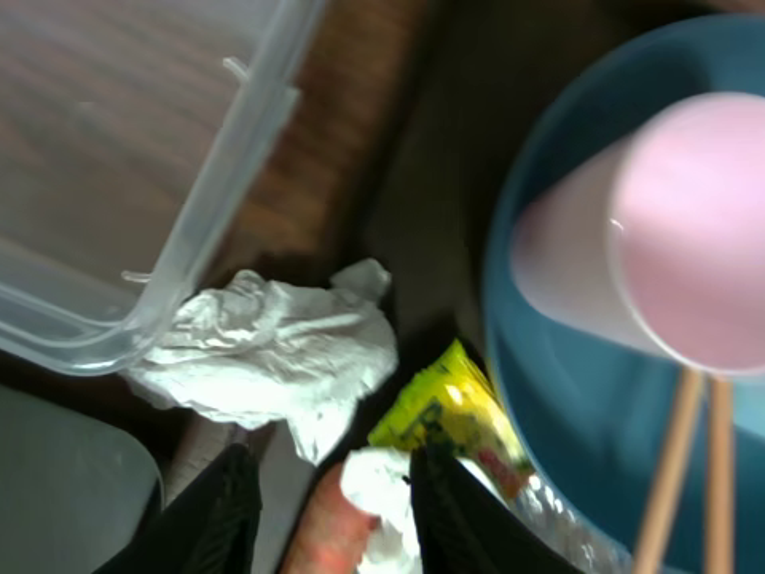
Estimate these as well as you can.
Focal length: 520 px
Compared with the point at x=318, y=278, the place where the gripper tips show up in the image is lower.
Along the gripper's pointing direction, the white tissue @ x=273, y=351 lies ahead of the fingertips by 7.6 centimetres.
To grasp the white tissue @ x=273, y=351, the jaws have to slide left.
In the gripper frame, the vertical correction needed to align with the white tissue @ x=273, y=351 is 2.3 centimetres down.
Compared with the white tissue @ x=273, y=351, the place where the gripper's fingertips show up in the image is lower.
